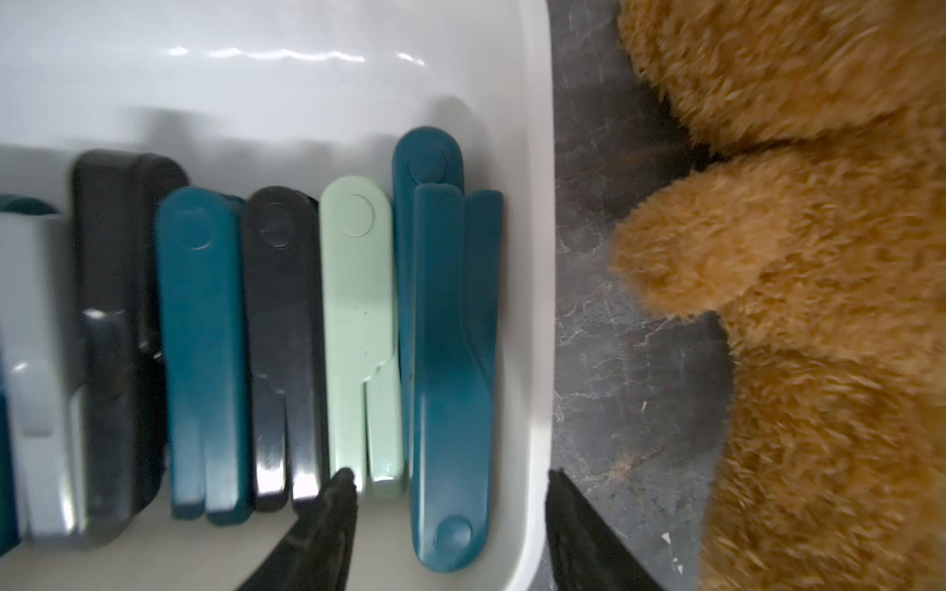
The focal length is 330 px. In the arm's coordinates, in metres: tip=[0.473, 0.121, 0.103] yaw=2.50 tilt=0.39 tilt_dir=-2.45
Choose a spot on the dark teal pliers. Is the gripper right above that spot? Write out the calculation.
Dark teal pliers: at (450, 358)
Spot straight below the gripper: (450, 432)
Offset right in the image ~ -0.001 m
Offset up in the image ~ 0.027 m
Image right, in the arm's axes = (cos(yaw), sin(yaw)) = (cos(2.50), sin(2.50)) = (-0.801, 0.598)
Image up, in the arm's axes = (-sin(yaw), cos(yaw)) = (-0.598, -0.801)
Move = offset right * image right + offset up * image up = -0.001 * (-0.801, 0.598) + 0.027 * (-0.598, -0.801) = (-0.015, -0.022) m
Target = tip + move = (0.473, 0.121) + (-0.015, -0.022) = (0.458, 0.099) m
Distance to move = sqrt((-0.015)**2 + (-0.022)**2) = 0.027 m
Lined up (within 0.02 m)? 0.027 >= 0.02, so no
